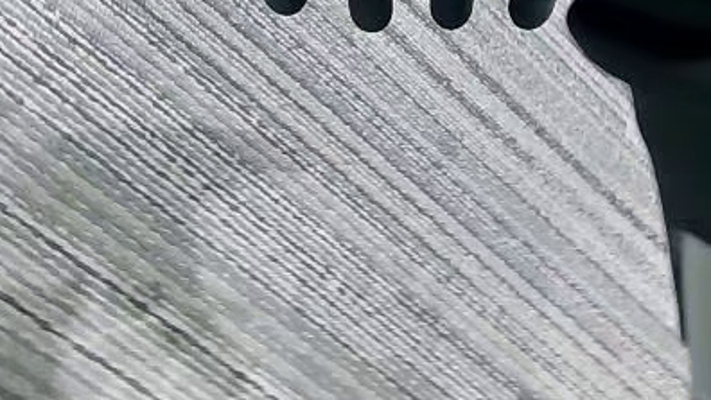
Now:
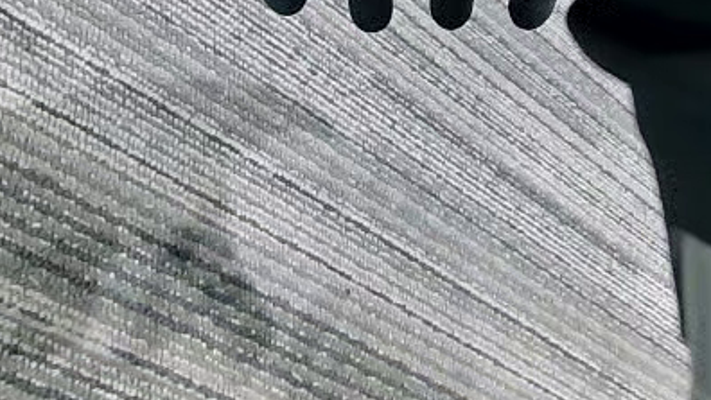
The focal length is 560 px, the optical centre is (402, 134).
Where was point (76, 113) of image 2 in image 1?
[109, 353]
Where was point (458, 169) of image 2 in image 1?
[479, 394]
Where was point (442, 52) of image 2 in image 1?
[469, 262]
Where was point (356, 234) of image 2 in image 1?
out of view
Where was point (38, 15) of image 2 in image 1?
[90, 249]
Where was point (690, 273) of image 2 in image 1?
on the gripper
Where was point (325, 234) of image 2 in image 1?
out of view
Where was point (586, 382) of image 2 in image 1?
out of view
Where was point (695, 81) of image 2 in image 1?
on the gripper
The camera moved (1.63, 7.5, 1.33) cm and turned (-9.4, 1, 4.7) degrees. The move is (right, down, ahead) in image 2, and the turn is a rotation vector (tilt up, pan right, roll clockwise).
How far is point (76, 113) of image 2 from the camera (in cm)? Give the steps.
In image 1: (109, 353)
Lens distortion: small
Without the rotation = (109, 353) rotated by (9.4, -1, -4.7) degrees = (126, 276)
Parallax in y = 276 - 113 = 163 px
Pixels from centre = 276 - 134 = 142 px
Depth = (focal length * move down - pixels from centre * move ahead) / parallax = (560 * 7.5 - 142 * 1.33) / 163 = (4200 - 188.86) / 163 = 4011.14 / 163 = 24.6 cm
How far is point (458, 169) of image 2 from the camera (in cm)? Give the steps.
In image 1: (479, 394)
Lens distortion: small
Without the rotation = (479, 394) rotated by (9.4, -1, -4.7) degrees = (481, 283)
Parallax in y = 283 - 169 = 114 px
Pixels from centre = 283 - 134 = 149 px
Depth = (focal length * move down - pixels from centre * move ahead) / parallax = (560 * 7.5 - 149 * 1.33) / 114 = (4200 - 198.17) / 114 = 4001.83 / 114 = 35.1 cm
